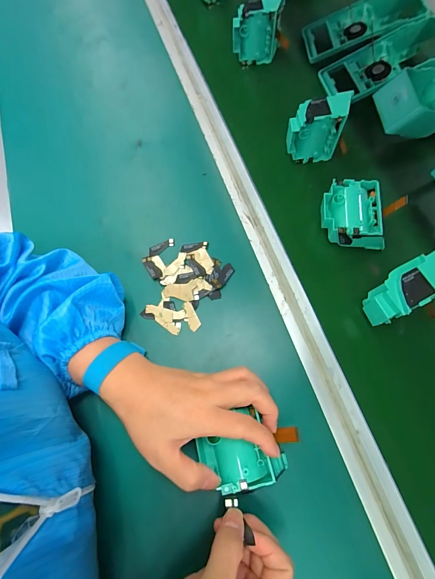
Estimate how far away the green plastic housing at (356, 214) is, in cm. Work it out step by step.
Edge pixels: (353, 179), (353, 248)
Real size: about 8.3 cm
Size in pixels = 248 - 179 = 69 px
Focal length: about 300 px
Depth = focal length * real size / size in pixels = 300 * 8.3 / 69 = 36.1 cm
